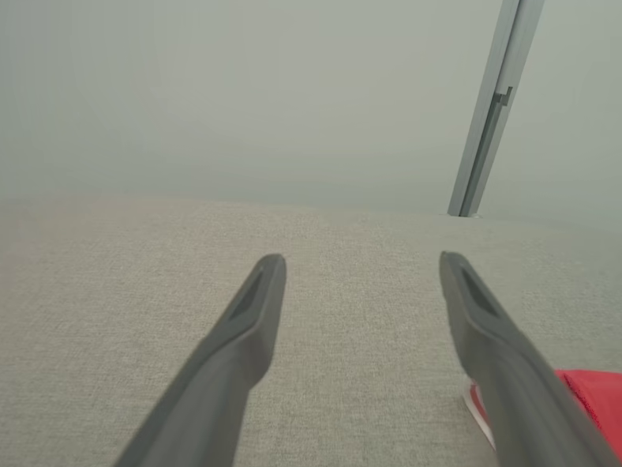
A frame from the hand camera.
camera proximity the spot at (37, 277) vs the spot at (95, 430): The spot at (95, 430).
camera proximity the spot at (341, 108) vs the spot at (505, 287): The spot at (505, 287).
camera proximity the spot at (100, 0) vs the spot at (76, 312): The spot at (76, 312).
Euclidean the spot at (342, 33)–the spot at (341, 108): 11.9cm.
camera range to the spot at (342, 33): 62.2cm.
